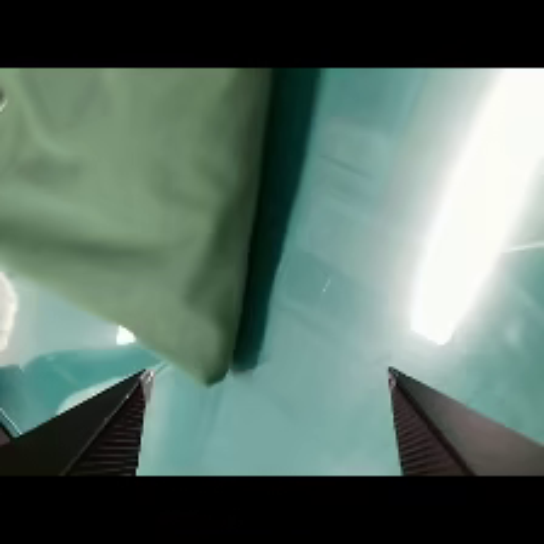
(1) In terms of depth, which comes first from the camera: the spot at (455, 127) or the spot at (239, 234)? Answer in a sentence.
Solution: In the comparison between the spot at (455, 127) and the spot at (239, 234), the closer to the camera is the spot at (455, 127).
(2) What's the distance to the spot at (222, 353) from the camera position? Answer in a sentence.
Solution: The spot at (222, 353) appears at a camera distance of 287 mm.
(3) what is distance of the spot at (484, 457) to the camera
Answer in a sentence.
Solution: The spot at (484, 457) is at a depth of 112 mm.
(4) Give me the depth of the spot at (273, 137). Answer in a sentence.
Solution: Measured from the camera, the spot at (273, 137) is 254 mm away.
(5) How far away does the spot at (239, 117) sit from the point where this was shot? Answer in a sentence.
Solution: The picture puts the spot at (239, 117) at a depth of 237 mm.
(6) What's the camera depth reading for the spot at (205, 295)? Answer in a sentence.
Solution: From the lens, the spot at (205, 295) is about 276 mm away.
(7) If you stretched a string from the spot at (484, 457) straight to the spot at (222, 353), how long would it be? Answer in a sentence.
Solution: The distance from the spot at (484, 457) to the spot at (222, 353) is 184 mm.
